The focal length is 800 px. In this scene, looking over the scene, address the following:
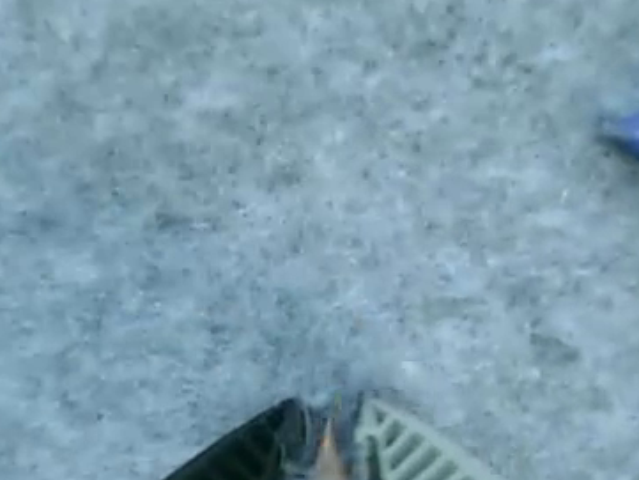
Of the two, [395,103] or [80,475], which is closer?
[395,103]

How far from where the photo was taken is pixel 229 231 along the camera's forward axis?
0.363 feet

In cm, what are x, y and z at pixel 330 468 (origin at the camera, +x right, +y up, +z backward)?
(0.2, -3.4, -11.8)

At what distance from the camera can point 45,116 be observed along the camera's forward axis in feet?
0.353

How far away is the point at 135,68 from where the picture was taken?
0.344 feet

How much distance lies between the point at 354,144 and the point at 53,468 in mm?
70

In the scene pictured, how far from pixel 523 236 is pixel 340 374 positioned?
33 millimetres

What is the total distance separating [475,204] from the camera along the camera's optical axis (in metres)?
0.107

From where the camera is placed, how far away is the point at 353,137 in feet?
0.347

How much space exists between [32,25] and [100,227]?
0.087ft

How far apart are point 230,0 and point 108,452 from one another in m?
0.069

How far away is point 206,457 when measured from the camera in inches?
4.33

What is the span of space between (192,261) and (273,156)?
0.062ft

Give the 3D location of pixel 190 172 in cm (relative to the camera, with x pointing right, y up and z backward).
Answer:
(-1.7, 0.9, -10.9)

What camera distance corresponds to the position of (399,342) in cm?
11.4

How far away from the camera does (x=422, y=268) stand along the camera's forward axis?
111 millimetres

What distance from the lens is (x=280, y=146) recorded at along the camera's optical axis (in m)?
0.107

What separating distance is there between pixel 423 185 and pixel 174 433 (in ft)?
0.176

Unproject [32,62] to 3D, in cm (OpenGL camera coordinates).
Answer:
(-3.6, 2.2, -10.6)
